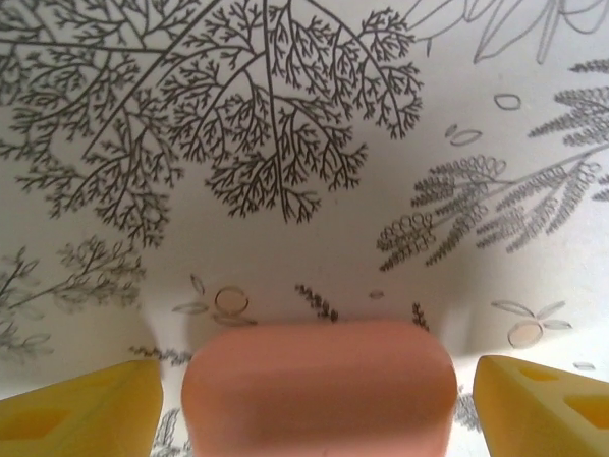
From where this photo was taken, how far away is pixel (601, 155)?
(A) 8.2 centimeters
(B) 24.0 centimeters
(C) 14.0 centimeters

(A) 8.2 centimeters

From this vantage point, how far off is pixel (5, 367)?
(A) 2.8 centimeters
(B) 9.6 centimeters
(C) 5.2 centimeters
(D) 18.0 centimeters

(B) 9.6 centimeters

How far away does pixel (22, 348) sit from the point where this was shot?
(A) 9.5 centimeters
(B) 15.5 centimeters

(A) 9.5 centimeters

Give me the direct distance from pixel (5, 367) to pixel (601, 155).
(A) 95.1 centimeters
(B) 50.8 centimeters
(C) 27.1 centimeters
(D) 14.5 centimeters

(D) 14.5 centimeters

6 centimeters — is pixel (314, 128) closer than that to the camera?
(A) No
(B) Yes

(A) No

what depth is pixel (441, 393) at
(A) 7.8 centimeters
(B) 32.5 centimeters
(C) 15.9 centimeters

(A) 7.8 centimeters

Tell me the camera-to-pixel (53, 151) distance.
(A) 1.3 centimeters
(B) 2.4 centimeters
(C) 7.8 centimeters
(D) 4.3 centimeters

(C) 7.8 centimeters

